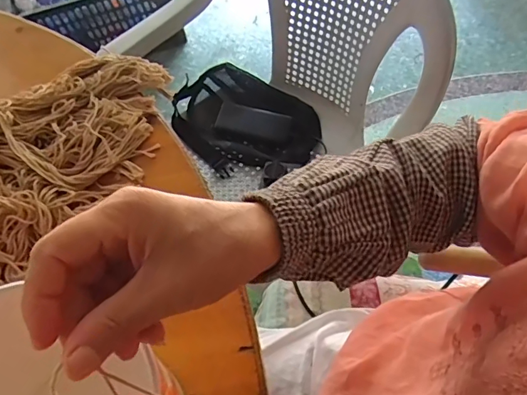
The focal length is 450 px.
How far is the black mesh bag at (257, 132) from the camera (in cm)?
93.4
